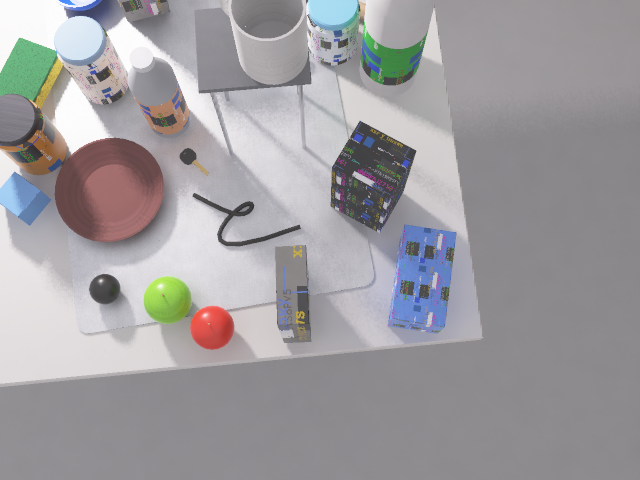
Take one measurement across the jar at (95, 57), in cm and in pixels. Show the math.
Physical size: about 7.2 cm
Opposite edges: (70, 74), (113, 45)
Size in the image = sqrt((113 - 70)^2 + (74 - 45)^2) = 52 px
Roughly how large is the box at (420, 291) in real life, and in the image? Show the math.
Physical size: about 13.8 cm
Opposite edges: (415, 329), (429, 228)
Size in the image = sqrt((429 - 415)^2 + (329 - 228)^2) = 102 px
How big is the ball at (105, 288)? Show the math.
Physical size: about 4.2 cm
Opposite edges: (94, 300), (115, 278)
Size in the image = sqrt((115 - 94)^2 + (300 - 278)^2) = 30 px
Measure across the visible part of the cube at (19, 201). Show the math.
Physical size: about 4.7 cm
Opposite edges: (12, 211), (32, 184)
Size in the image = sqrt((32 - 12)^2 + (211 - 184)^2) = 34 px
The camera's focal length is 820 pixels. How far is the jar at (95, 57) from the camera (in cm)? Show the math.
Distance = focal length * physical size / size in the image = 820 * 7.2 / 52 = 113.5 cm
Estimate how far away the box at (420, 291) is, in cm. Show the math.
Distance = focal length * physical size / size in the image = 820 * 13.8 / 102 = 110.9 cm
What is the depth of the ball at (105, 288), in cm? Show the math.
Distance = focal length * physical size / size in the image = 820 * 4.2 / 30 = 114.8 cm
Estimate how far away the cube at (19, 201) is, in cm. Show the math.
Distance = focal length * physical size / size in the image = 820 * 4.7 / 34 = 113.4 cm
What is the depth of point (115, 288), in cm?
113.7
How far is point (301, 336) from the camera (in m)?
1.088
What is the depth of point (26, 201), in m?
1.154
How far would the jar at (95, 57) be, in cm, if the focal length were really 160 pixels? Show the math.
Distance = focal length * physical size / size in the image = 160 * 7.2 / 52 = 22.2 cm
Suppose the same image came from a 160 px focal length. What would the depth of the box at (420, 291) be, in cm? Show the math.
Distance = focal length * physical size / size in the image = 160 * 13.8 / 102 = 21.6 cm
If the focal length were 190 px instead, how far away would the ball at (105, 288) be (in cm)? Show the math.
Distance = focal length * physical size / size in the image = 190 * 4.2 / 30 = 26.6 cm
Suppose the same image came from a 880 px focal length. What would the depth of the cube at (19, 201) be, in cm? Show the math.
Distance = focal length * physical size / size in the image = 880 * 4.7 / 34 = 121.6 cm
